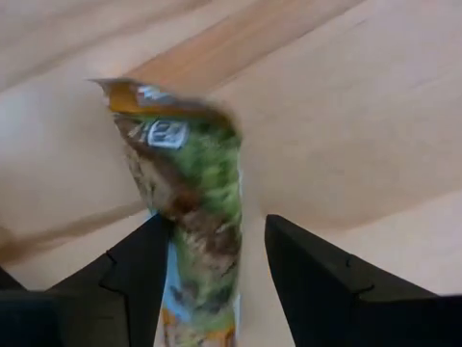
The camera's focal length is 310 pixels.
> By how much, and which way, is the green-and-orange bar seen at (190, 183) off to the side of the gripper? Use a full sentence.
Measured sideways from the fingers, the position of the green-and-orange bar seen at (190, 183) is 1.1 centimeters to the left.
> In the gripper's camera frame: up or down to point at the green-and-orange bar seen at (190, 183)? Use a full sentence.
Going by the hand-eye camera, the hand must shift toward the green-and-orange bar seen at (190, 183) up.
